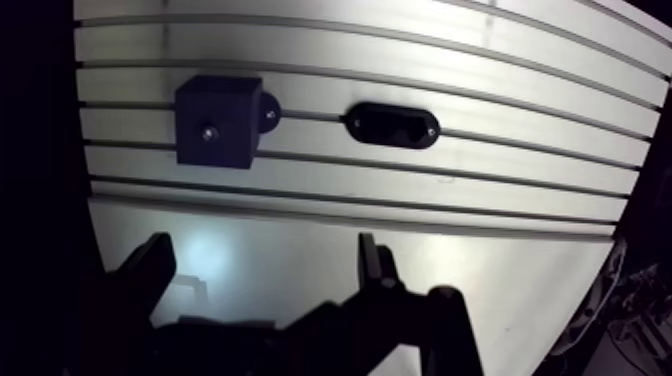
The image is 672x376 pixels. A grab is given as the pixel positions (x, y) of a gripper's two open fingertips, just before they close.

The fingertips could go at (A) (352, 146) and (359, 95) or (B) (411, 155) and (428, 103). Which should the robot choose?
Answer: B

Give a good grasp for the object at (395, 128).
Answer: [[390, 150], [398, 100]]

